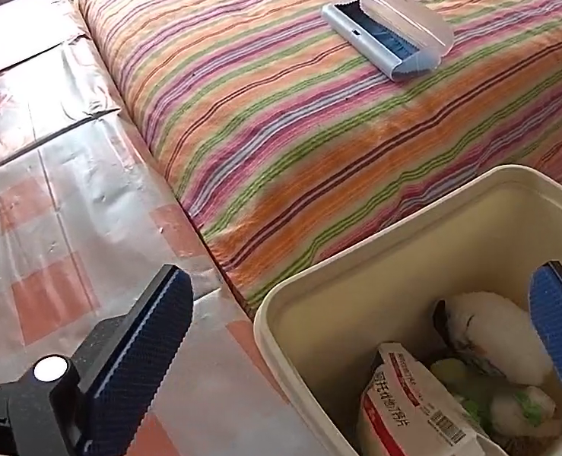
Prompt: Where in the image do you see a torn white-and-red paper packet, and how far from the camera (in inches)?
Response: (417, 417), 11 inches

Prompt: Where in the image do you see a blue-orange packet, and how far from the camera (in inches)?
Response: I don't see any blue-orange packet in this image.

Prompt: Looking at this photo, what's the depth of the striped bed near (306, 143)? A rough figure will do.
Response: I'd say 13 inches.

